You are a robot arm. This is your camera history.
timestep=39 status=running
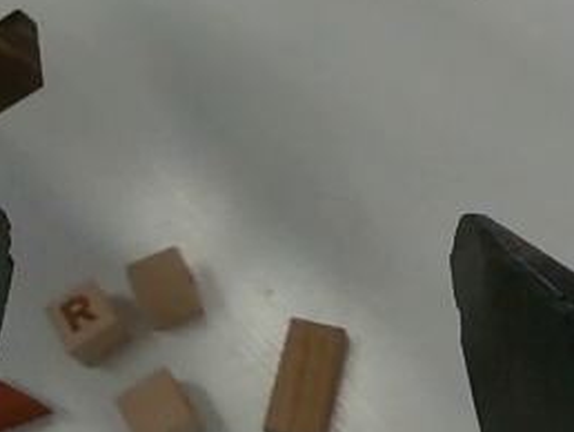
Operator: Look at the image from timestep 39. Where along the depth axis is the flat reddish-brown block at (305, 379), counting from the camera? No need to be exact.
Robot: 449 millimetres
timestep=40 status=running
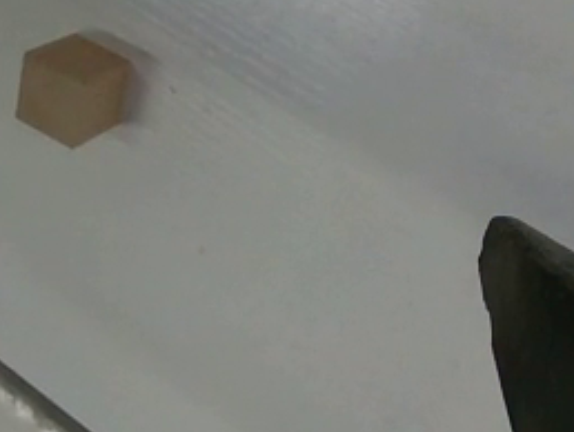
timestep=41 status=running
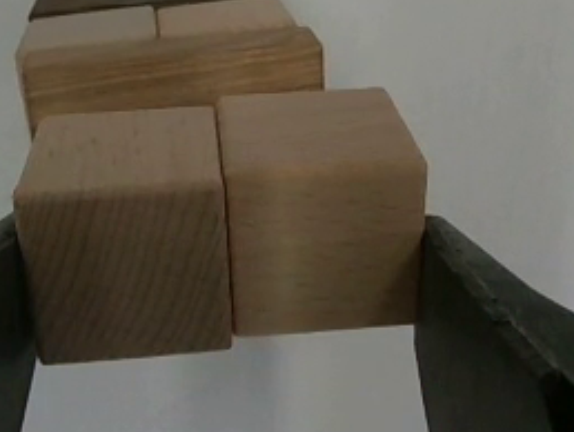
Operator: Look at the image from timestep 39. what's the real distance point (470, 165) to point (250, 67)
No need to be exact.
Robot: 151 millimetres
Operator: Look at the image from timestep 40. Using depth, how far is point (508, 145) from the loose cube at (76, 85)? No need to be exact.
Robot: 155 millimetres
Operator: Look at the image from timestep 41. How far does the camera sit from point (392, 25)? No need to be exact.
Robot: 249 millimetres
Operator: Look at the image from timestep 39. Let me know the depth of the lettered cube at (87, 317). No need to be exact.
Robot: 462 millimetres
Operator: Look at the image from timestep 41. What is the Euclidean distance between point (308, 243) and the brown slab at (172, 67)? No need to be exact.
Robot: 59 millimetres
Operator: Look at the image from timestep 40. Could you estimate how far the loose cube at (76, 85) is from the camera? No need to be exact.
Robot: 317 millimetres
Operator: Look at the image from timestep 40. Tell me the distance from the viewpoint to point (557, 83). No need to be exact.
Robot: 267 millimetres
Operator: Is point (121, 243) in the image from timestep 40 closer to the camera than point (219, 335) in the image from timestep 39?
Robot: yes
